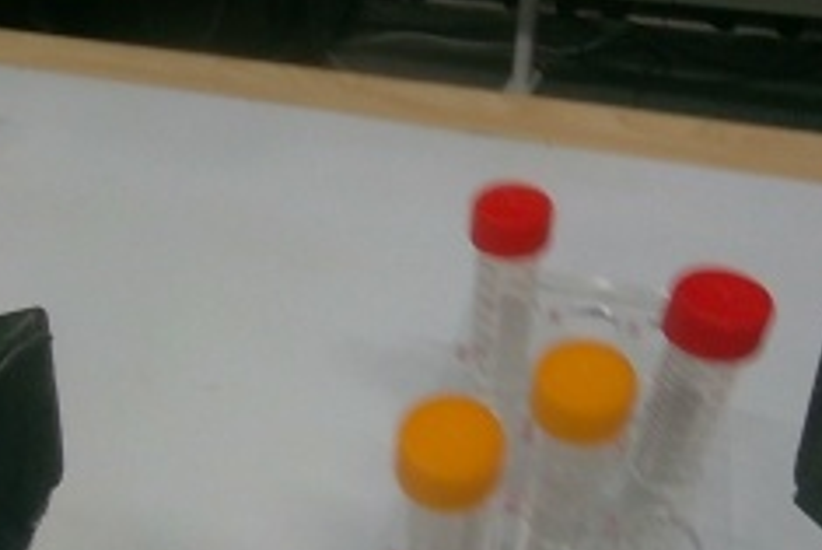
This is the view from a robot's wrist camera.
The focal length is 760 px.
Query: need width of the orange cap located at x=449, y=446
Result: Somewhere near 0.7 in.
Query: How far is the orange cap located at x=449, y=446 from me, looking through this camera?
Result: Approximately 5.6 in.
